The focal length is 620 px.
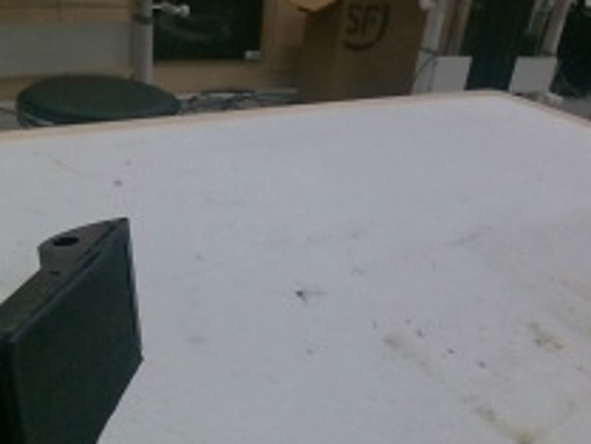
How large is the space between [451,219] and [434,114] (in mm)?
256

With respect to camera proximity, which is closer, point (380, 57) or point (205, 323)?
point (205, 323)

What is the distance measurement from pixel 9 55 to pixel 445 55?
1497 millimetres

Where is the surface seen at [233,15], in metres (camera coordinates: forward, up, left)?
(2.834, 0.933, 0.278)

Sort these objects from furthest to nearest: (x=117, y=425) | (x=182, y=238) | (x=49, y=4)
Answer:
1. (x=49, y=4)
2. (x=182, y=238)
3. (x=117, y=425)

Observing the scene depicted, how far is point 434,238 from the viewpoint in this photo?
0.37 meters

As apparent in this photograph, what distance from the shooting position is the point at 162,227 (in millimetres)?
340

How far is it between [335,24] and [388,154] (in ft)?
7.47

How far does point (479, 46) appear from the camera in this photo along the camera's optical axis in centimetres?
153.3

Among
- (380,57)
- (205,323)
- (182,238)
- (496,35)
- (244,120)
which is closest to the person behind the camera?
(205,323)

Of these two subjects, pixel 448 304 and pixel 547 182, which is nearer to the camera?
pixel 448 304

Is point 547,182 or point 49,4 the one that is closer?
point 547,182

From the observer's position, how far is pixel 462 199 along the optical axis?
0.43 meters

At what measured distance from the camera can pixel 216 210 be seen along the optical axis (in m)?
0.37

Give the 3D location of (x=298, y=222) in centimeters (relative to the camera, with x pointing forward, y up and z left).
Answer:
(36.7, 0.0, -0.2)

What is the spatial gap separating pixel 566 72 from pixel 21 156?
3529 mm

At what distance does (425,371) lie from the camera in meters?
0.25

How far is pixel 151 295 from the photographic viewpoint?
28.1 centimetres

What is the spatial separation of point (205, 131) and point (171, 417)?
1.019 ft

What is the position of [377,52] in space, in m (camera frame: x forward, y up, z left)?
(2.698, 0.738, -0.361)

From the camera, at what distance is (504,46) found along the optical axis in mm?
1502

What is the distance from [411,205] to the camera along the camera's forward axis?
0.41 metres
